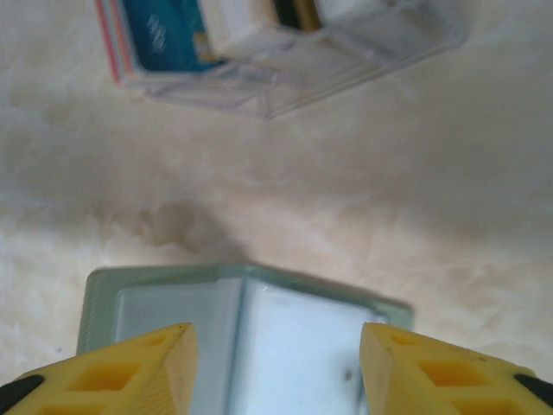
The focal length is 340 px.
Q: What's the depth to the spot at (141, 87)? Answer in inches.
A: around 4.6in
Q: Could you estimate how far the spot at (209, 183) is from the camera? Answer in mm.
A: around 188mm
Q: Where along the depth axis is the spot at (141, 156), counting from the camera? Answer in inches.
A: around 8.0in
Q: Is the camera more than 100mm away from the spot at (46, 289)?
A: yes
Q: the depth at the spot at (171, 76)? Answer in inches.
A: around 4.6in
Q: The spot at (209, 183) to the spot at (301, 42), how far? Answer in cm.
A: around 9.7cm
